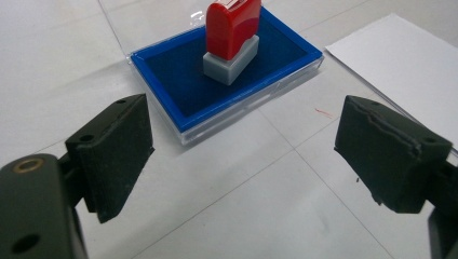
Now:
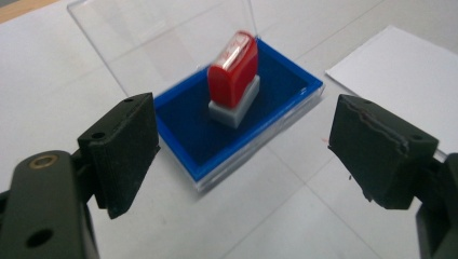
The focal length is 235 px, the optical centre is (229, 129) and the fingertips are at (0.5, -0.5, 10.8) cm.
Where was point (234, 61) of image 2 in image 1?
[236, 2]
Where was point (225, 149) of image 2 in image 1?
[215, 104]
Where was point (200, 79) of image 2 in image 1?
[196, 36]
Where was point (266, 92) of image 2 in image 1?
[263, 56]
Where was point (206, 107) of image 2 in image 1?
[200, 61]
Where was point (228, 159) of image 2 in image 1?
[217, 115]
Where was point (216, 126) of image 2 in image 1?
[208, 82]
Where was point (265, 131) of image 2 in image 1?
[258, 92]
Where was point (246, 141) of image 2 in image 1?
[238, 99]
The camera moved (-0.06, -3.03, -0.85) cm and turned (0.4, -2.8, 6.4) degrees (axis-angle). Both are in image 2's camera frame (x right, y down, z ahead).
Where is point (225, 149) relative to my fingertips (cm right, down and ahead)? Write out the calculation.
In image 1: (215, 104)
Lens distortion: small
With the camera's turn undone = (215, 104) rotated by (-0.4, 2.8, -6.4) degrees = (224, 107)
Disparity in y = 107 - 149 = -42 px
Pixels from centre = 107 - 129 = -22 px
Depth = (focal length * move down - pixels from centre * move ahead) / disparity = (235 * (-3.03) - (-22) * (-0.85)) / (-42) = (-712.05 - 18.7) / (-42) = -730.75 / (-42) = 17.4 cm
Right of the camera = (x - centre x) * depth / focal length = (225 - 229) * 17.4 / 235 = -0.3 cm
Down from the camera = (y - centre y) * depth / focal length = (149 - 129) * 17.4 / 235 = 1.5 cm
Offset = (right, down, depth) - fingertips = (-0.3, 1.5, 17.4) - (0.5, -0.5, 10.8) = (-0.8, 2.0, 6.6) cm
Between the fingers? no
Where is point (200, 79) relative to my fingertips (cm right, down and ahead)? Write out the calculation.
In image 1: (196, 36)
Lens distortion: small
With the camera's turn undone = (196, 36) rotated by (-0.4, 2.8, -6.4) degrees = (198, 42)
Disparity in y = 42 - 79 = -37 px
Pixels from centre = 42 - 129 = -87 px
Depth = (focal length * move down - pixels from centre * move ahead) / disparity = (235 * (-3.03) - (-87) * (-0.85)) / (-37) = (-712.05 - 73.95) / (-37) = -786 / (-37) = 21.2 cm
Right of the camera = (x - centre x) * depth / focal length = (200 - 229) * 21.2 / 235 = -2.6 cm
Down from the camera = (y - centre y) * depth / focal length = (79 - 129) * 21.2 / 235 = -4.5 cm
Offset = (right, down, depth) - fingertips = (-2.6, -4.5, 21.2) - (0.5, -0.5, 10.8) = (-3.1, -4.0, 10.4) cm
Between the fingers? no
